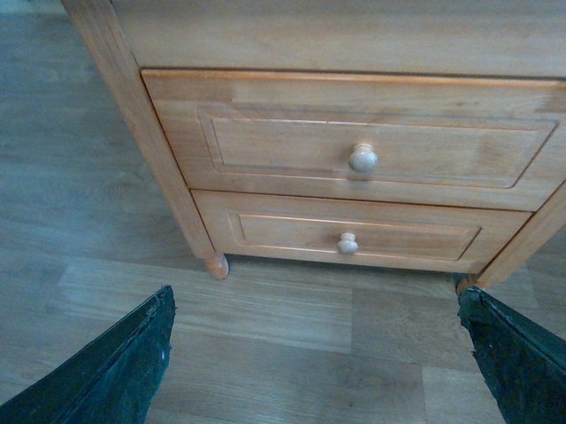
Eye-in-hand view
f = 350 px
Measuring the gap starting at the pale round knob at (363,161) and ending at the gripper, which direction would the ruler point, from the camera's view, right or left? Left.
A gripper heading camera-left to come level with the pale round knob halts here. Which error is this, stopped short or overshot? Overshot.
